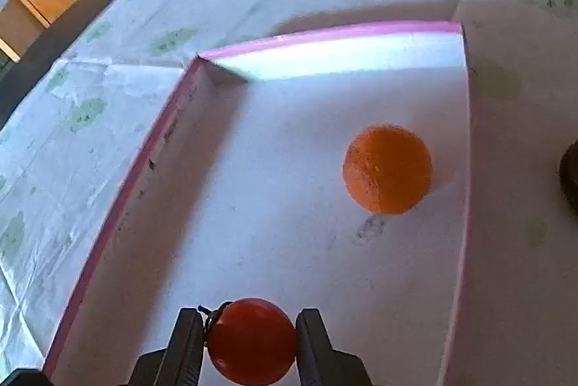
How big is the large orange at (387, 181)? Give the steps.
Actual size ≈ 3.8 cm
Edge pixels: (387, 124), (387, 215)
Size in pixels = 215 - 124 = 91 px
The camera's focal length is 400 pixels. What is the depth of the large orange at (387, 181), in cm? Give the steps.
Depth = focal length * actual size / size in pixels = 400 * 3.8 / 91 = 16.7 cm
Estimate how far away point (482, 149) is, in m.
0.172
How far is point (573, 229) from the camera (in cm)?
13.4
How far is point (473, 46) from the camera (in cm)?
20.4
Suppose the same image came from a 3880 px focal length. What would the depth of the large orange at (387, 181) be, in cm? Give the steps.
Depth = focal length * actual size / size in pixels = 3880 * 3.8 / 91 = 162.0 cm
